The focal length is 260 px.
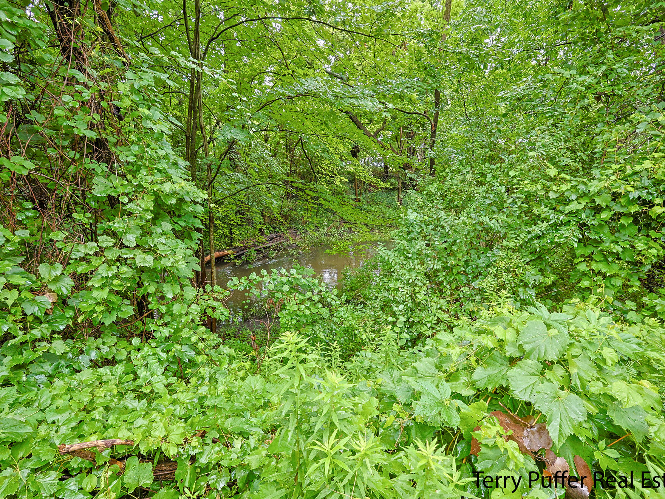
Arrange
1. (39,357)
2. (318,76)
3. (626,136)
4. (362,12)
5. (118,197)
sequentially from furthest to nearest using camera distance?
(362,12), (318,76), (626,136), (118,197), (39,357)

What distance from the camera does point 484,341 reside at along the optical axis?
1.14m

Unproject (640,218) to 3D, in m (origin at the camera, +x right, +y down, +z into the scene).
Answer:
(2.93, -0.30, 2.45)

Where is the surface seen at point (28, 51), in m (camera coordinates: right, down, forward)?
(-2.33, -1.52, 2.00)

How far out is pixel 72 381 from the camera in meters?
1.59

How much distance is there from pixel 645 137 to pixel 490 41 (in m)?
3.47

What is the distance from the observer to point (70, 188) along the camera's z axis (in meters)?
2.06

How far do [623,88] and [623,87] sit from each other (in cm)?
2

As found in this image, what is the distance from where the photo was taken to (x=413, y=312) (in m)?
3.15

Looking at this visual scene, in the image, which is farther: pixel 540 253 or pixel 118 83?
pixel 540 253

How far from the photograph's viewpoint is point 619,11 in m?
3.30

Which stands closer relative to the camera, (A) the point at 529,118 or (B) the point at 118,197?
(B) the point at 118,197

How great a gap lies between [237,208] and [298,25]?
3.57 meters

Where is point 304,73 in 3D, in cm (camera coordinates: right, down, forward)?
(-40, -255, 377)

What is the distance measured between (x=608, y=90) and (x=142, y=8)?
17.5 feet

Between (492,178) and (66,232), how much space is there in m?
4.59

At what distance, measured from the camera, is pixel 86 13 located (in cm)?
214

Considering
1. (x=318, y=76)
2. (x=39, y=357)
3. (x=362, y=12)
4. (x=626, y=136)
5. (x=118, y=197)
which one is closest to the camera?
(x=39, y=357)

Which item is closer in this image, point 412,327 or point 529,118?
point 412,327

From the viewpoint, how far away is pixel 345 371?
2316 mm

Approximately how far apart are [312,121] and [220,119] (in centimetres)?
145

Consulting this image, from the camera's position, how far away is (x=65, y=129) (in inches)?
79.5

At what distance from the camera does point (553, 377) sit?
0.96 meters
